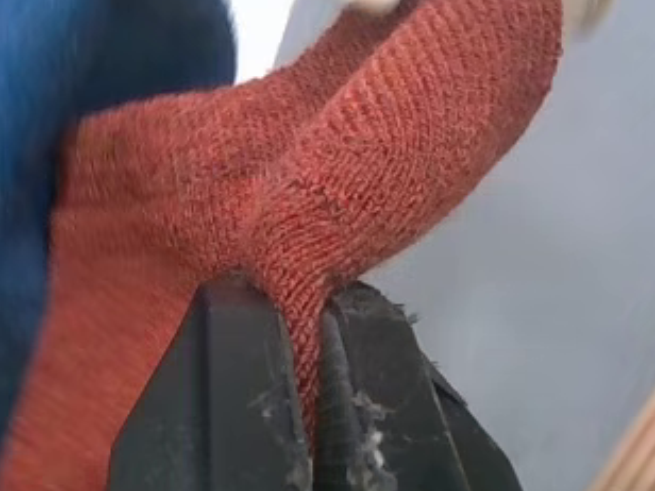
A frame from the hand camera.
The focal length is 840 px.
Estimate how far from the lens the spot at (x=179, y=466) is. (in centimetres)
6.5 centimetres
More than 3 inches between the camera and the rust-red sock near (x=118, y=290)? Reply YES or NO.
YES
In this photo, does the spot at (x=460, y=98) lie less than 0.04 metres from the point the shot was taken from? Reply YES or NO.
NO
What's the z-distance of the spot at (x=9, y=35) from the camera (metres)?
0.112 metres
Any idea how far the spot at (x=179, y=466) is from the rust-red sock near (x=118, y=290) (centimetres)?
4.9 centimetres
